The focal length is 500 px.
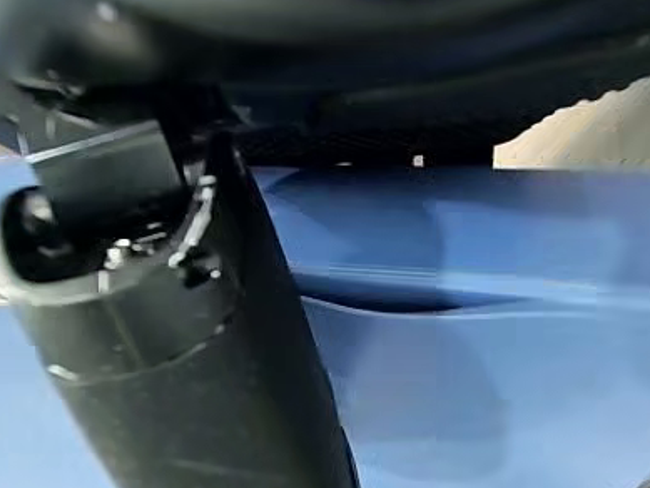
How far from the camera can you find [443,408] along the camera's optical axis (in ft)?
0.371

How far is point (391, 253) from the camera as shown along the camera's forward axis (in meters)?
0.096

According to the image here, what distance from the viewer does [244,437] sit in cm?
6.6

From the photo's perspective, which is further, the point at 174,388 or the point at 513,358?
the point at 513,358

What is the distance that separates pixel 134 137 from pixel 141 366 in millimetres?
26

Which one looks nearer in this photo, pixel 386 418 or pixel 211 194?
pixel 211 194

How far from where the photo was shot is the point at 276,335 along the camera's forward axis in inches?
2.66

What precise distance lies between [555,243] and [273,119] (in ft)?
0.215

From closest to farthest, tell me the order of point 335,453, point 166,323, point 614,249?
point 166,323 < point 335,453 < point 614,249

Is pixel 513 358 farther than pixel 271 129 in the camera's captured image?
Yes

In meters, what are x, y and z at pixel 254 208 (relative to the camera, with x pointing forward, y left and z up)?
(0.067, 0.009, 0.005)

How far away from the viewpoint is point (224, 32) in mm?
49

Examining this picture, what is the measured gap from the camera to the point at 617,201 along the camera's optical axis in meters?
0.112

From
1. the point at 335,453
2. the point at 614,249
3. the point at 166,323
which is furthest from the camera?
the point at 614,249

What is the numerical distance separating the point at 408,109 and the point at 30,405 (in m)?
0.110

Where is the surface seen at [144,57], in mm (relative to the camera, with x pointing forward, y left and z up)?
(52, 18, 18)

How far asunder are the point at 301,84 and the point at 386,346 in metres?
0.058

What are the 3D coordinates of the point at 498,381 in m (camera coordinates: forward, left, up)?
(0.108, -0.038, -0.030)

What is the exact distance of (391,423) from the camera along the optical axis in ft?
0.372

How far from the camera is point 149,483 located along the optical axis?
0.068m

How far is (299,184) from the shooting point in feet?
0.344

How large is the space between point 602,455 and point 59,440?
136 millimetres

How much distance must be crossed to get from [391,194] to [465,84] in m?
0.048
